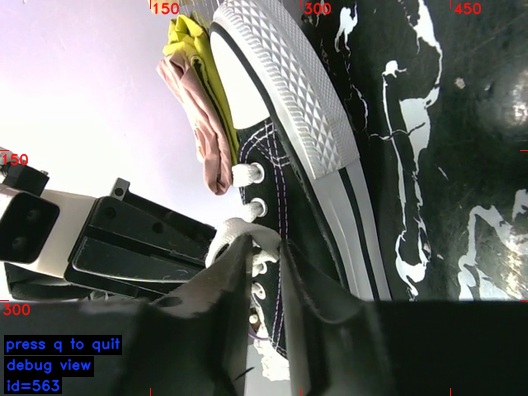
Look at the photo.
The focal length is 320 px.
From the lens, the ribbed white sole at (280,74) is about 126 millimetres away.
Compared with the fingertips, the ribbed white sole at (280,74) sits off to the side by 7 millimetres right.
